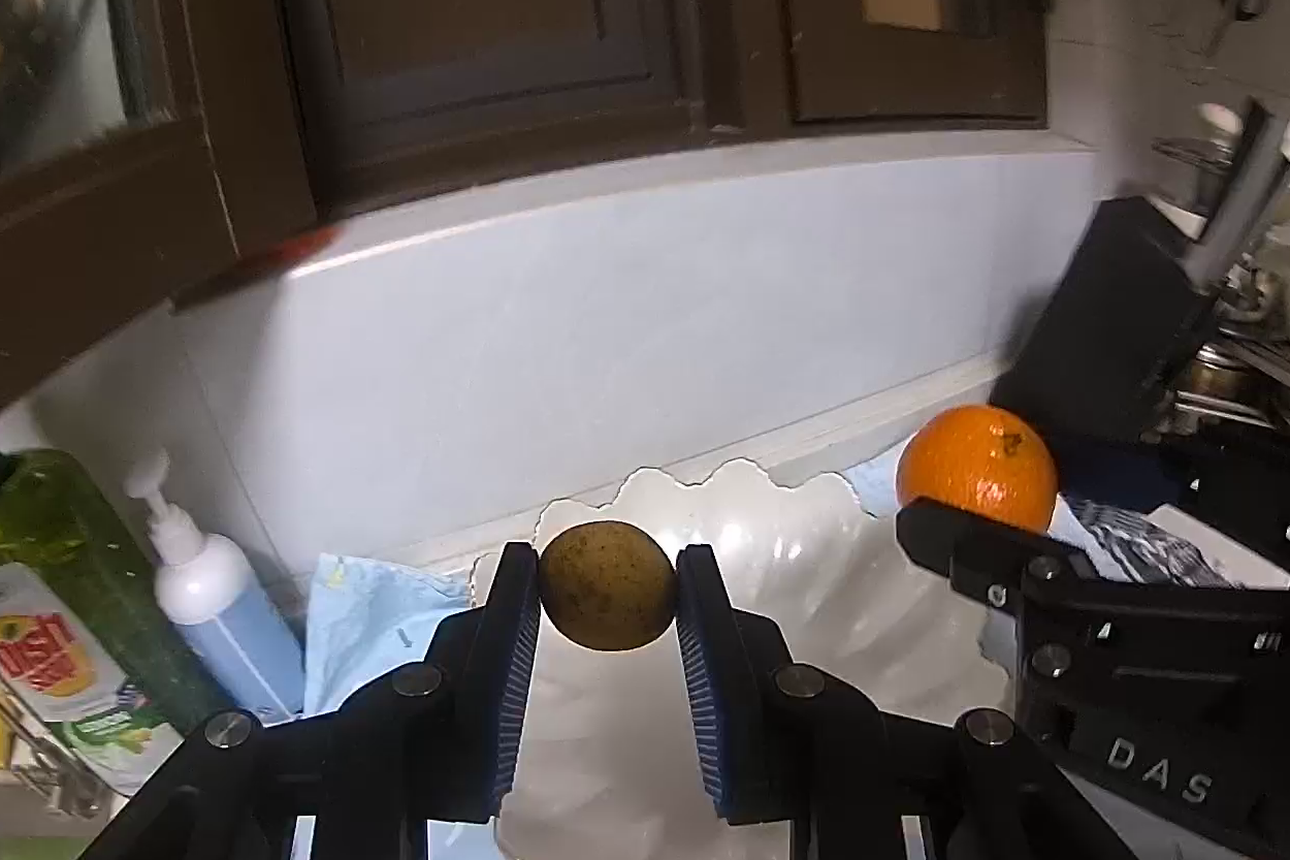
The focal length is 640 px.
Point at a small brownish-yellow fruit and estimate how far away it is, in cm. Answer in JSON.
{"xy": [607, 598], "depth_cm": 11.0}
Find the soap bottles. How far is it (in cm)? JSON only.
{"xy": [223, 609], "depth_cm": 27.6}
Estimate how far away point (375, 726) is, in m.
0.065
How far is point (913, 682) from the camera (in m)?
0.282
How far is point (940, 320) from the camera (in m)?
0.470
